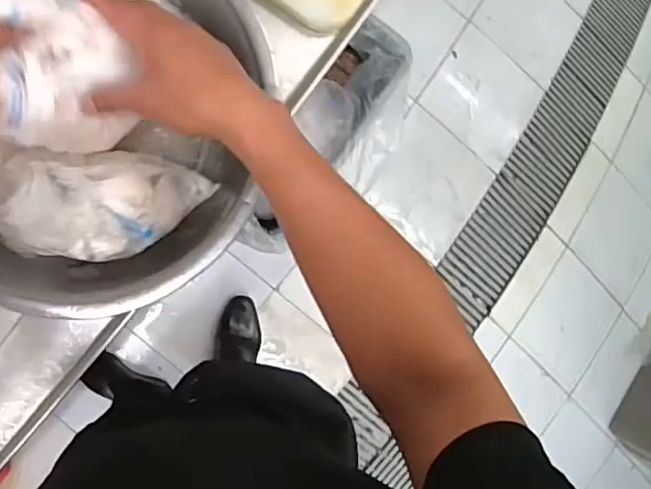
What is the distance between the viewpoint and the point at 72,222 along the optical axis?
1.622 ft

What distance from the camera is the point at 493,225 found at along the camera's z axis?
157.7 centimetres

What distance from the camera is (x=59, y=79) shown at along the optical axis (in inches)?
15.35

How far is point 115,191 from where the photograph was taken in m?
0.484

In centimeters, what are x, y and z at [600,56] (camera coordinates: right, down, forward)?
(92.7, -55.2, 170.8)

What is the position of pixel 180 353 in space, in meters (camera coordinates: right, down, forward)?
(-0.343, 0.266, 1.403)

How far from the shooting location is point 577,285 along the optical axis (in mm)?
1613

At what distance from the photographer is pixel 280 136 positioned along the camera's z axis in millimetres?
400

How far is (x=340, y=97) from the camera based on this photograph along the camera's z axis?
3.871 ft

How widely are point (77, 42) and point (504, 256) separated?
4.634ft

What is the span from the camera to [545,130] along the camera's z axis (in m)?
1.618

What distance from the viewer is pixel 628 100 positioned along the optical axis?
1.664 m

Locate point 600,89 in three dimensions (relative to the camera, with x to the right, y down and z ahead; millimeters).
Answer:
(903, -444, 1695)
